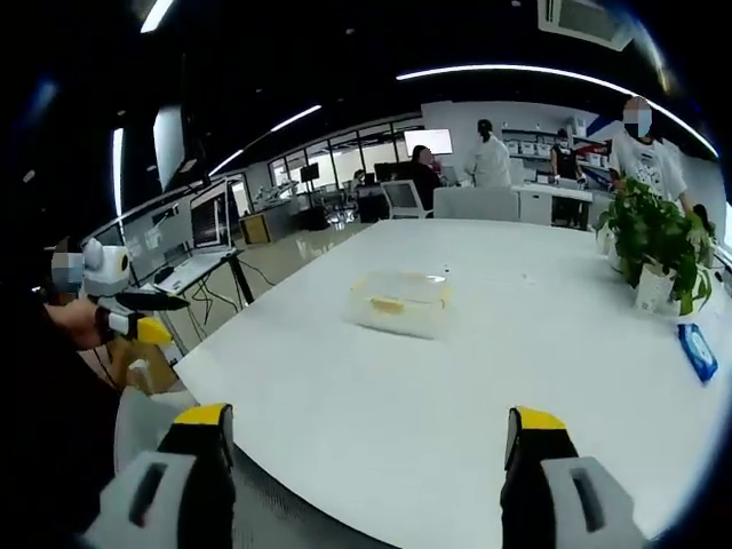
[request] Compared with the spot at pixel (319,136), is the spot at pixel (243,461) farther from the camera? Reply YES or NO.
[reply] NO
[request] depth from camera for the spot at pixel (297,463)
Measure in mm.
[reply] approximately 236 millimeters
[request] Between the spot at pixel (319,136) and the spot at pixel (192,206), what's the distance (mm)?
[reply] approximately 5407 millimeters
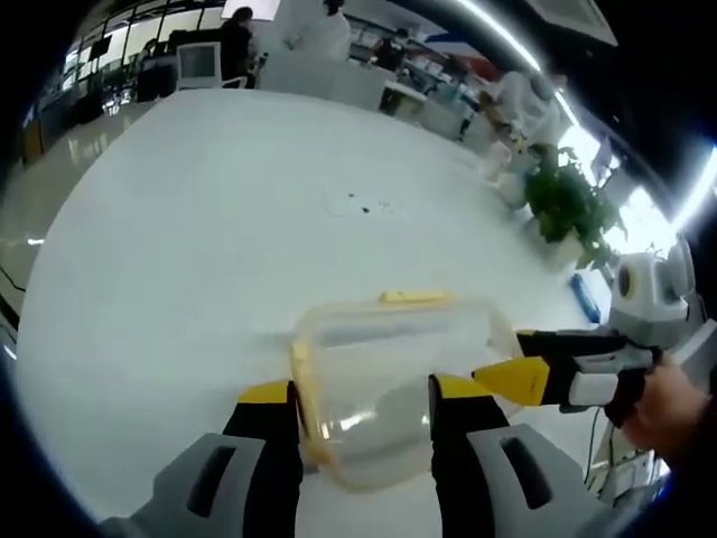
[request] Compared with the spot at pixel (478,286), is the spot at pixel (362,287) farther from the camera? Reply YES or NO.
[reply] NO
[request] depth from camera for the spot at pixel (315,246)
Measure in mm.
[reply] approximately 246 millimeters
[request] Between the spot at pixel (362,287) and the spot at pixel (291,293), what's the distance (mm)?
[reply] approximately 71 millimeters
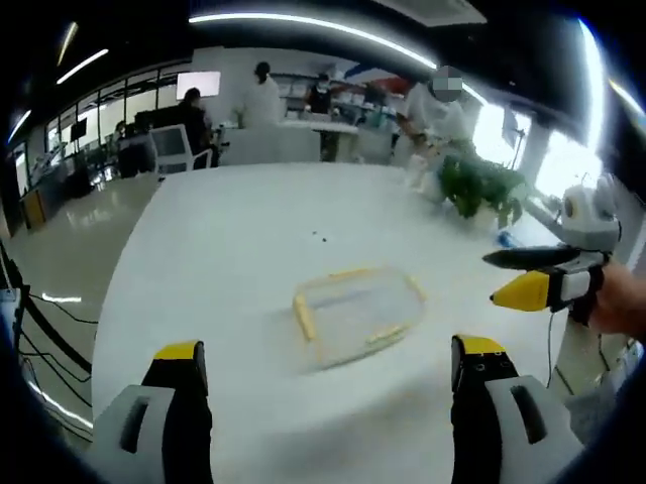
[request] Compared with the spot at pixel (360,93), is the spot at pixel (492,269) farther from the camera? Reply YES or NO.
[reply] NO
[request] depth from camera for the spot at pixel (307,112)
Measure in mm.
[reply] approximately 3357 millimeters
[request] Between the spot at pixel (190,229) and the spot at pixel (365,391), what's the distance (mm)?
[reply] approximately 496 millimeters
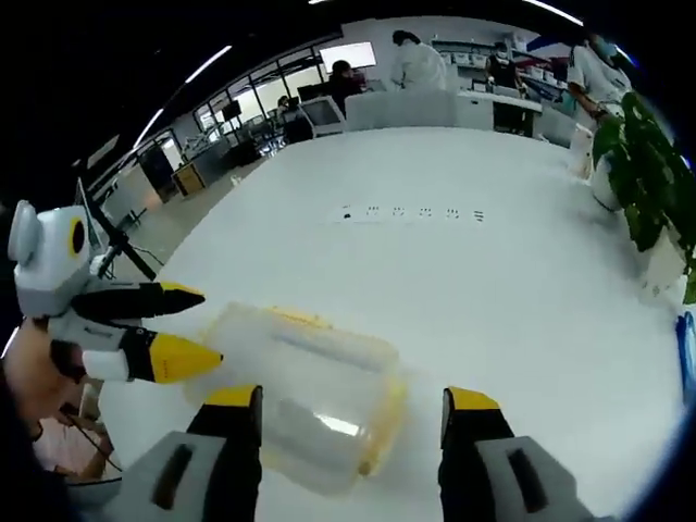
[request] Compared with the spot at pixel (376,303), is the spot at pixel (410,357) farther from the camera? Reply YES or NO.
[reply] NO
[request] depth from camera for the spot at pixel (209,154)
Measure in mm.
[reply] approximately 3504 millimeters
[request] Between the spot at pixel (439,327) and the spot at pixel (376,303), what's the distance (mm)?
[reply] approximately 72 millimeters
